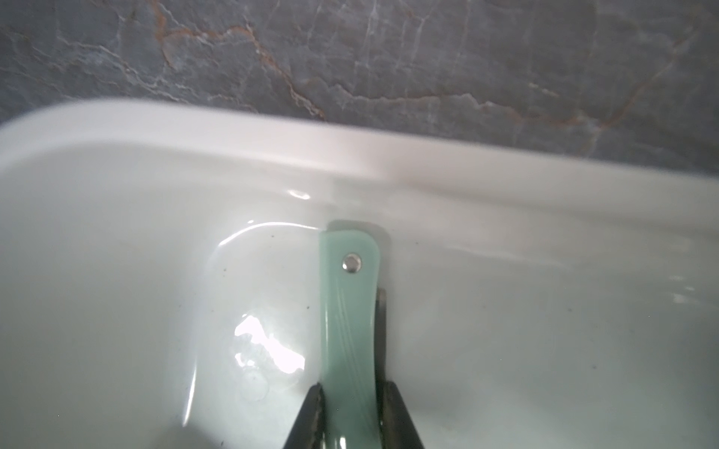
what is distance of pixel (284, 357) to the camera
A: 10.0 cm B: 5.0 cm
A
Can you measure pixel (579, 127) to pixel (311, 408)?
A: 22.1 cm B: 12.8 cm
B
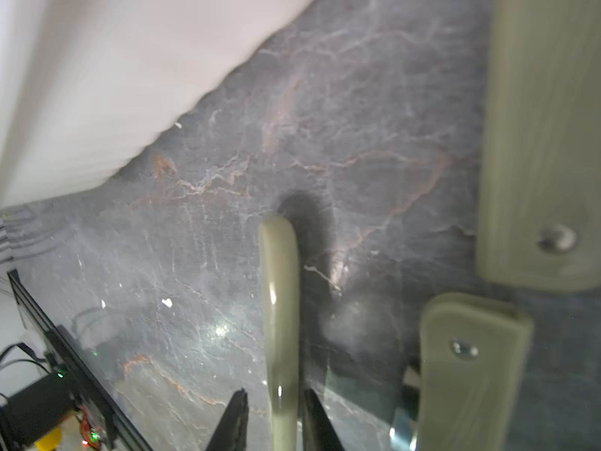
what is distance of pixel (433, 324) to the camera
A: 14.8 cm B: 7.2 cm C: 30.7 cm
B
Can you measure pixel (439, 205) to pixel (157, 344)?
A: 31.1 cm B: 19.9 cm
B
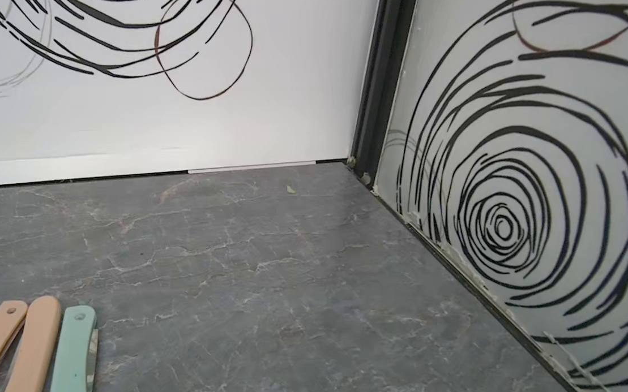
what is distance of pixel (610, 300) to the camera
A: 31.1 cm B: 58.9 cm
A
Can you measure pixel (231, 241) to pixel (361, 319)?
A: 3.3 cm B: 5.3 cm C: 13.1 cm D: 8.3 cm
C
